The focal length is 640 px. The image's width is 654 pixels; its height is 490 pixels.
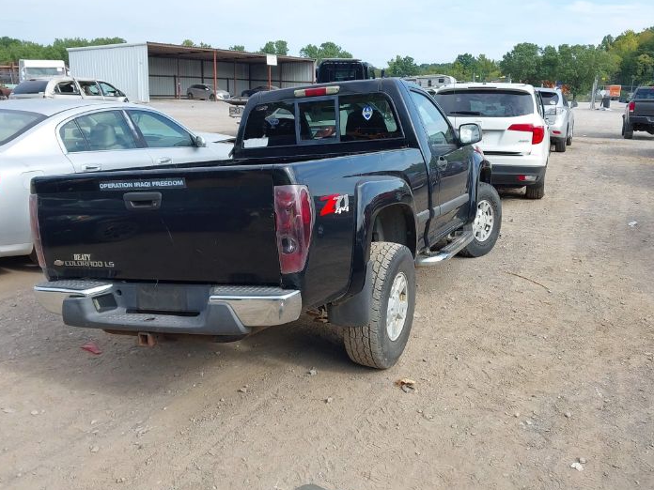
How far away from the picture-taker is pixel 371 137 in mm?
5189

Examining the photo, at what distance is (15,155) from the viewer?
5.97 metres

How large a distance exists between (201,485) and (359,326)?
4.20 feet

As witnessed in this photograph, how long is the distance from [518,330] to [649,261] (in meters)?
2.75

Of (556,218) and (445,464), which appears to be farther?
(556,218)

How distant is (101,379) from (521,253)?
4.73m

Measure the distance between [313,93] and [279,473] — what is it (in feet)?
10.3

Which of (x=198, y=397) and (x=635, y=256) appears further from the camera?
(x=635, y=256)

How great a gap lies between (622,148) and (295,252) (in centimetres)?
1872

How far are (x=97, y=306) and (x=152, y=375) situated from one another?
850 mm

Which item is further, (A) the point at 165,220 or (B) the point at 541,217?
(B) the point at 541,217

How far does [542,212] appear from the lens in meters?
9.49

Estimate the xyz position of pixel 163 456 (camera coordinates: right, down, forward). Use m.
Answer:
(-0.83, 1.08, 3.34)

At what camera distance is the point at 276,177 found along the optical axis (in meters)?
3.20

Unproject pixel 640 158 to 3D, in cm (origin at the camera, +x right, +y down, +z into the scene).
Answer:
(822, -228, 1664)

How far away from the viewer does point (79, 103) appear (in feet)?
22.3

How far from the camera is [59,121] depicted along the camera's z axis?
6.41 meters

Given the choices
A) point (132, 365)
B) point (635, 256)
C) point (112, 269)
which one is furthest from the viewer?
point (635, 256)

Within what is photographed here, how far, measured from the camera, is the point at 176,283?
3.58m

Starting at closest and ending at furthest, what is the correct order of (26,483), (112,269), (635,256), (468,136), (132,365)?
1. (26,483)
2. (112,269)
3. (132,365)
4. (468,136)
5. (635,256)

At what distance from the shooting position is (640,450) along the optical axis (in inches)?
130

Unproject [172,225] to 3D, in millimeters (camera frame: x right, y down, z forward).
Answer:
(-823, -104, 3461)

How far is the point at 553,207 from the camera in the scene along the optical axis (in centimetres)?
985
